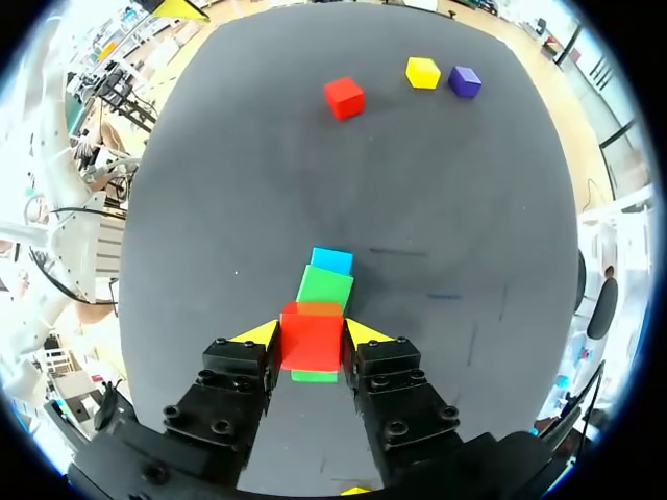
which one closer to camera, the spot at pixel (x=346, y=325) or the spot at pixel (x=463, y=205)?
the spot at pixel (x=346, y=325)
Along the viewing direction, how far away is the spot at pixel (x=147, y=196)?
9.2 inches
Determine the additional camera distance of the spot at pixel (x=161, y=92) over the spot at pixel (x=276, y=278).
43.6 inches
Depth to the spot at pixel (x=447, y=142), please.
7.3 inches
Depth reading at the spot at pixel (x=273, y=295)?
7.6 inches
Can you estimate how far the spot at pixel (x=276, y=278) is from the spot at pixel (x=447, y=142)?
8.8 inches
